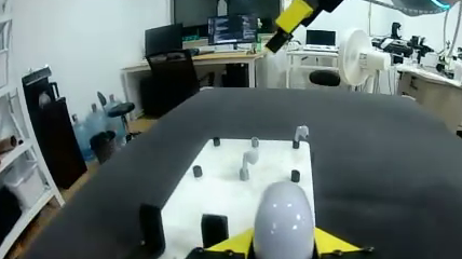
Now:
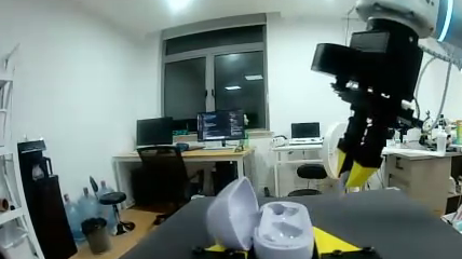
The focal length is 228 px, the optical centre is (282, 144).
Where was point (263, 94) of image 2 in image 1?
[279, 1]
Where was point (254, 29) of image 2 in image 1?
out of view
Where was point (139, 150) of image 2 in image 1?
[148, 58]
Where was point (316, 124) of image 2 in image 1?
[332, 33]
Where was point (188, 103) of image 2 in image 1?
[199, 8]
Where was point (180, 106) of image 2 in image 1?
[191, 11]
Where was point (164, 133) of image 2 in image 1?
[174, 39]
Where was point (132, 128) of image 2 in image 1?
[140, 39]
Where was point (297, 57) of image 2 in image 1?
out of view
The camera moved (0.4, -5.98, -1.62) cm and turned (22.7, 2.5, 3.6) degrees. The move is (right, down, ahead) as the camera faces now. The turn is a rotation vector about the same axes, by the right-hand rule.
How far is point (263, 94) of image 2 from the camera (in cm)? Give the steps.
Same point in image 1: (279, 1)
Lens distortion: too large to triangulate
Depth by eye ~ 303.6 cm
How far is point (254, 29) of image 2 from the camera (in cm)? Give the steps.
Same point in image 1: out of view, so can't triangulate
Depth by eye ~ 293.6 cm
